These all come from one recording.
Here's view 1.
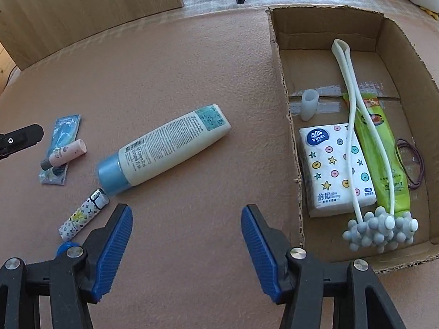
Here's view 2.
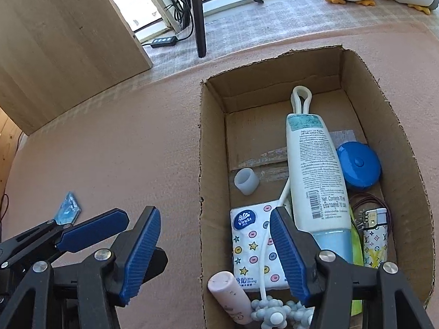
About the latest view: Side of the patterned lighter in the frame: right.
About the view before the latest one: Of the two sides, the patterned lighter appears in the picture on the left.
